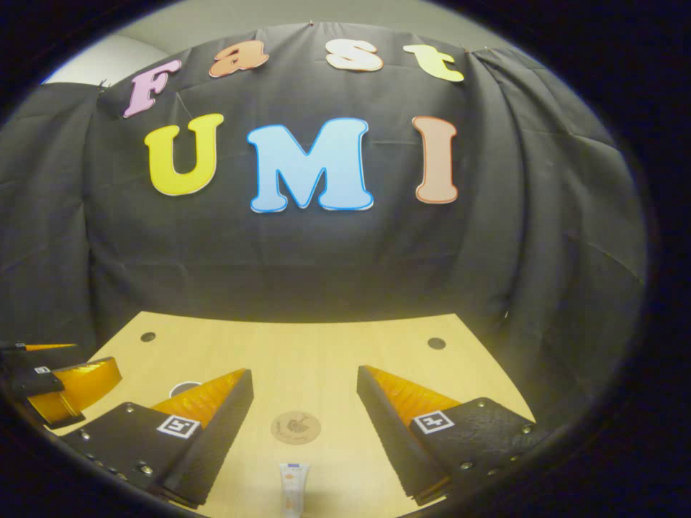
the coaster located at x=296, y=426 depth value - 0.28 meters
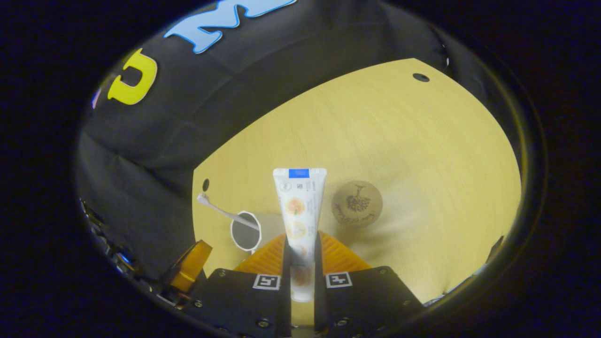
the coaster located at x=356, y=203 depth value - 0.24 meters
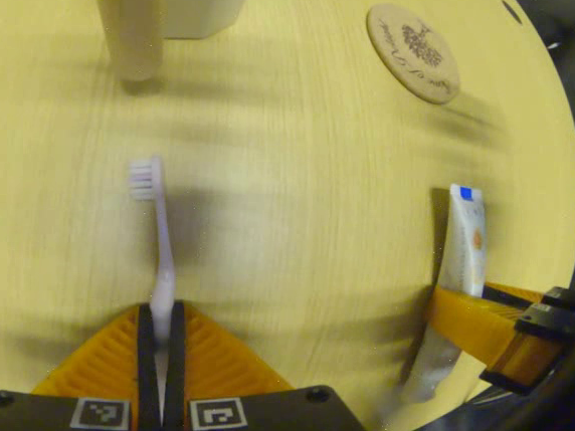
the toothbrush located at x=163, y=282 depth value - 0.14 meters
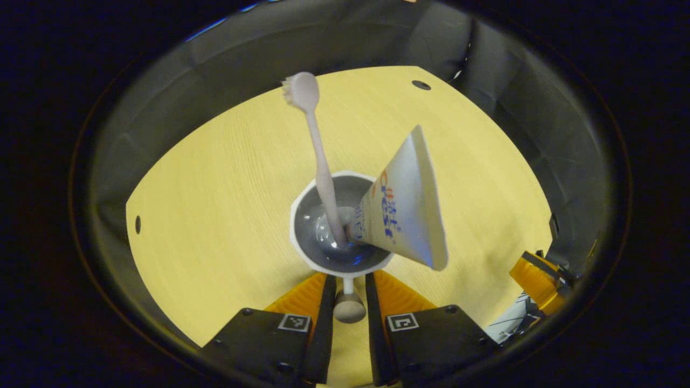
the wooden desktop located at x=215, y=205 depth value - 0.23 meters
